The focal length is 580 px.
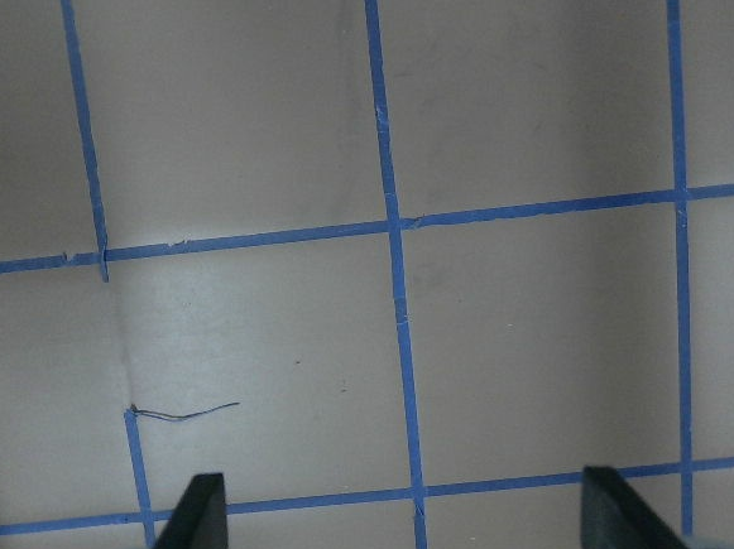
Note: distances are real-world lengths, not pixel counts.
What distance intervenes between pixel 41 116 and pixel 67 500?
0.339 m

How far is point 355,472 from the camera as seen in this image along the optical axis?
52.2cm

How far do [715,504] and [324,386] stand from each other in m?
0.367

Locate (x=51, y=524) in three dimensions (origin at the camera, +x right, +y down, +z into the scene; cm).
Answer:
(-28.8, 22.8, 52.9)

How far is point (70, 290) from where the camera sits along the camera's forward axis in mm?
497

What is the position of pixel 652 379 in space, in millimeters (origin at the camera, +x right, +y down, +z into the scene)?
(247, 91, 508)

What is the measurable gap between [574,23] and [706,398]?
0.338m

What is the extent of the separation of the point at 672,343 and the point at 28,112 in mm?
576

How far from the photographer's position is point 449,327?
1.646 feet

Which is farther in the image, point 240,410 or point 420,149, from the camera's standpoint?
point 240,410

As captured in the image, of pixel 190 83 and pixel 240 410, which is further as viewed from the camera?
pixel 240 410

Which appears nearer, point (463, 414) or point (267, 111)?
point (267, 111)

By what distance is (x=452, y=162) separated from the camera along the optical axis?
0.481 meters

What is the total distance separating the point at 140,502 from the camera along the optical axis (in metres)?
0.526

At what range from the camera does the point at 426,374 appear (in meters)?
0.508

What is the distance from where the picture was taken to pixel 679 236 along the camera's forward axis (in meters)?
0.490

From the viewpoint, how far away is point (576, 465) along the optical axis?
52.1cm

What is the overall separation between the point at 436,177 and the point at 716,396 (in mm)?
311

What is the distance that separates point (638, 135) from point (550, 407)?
240mm

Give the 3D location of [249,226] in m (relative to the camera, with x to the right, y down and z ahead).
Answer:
(-0.099, -0.040, 0.489)

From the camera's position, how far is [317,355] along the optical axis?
1.659ft
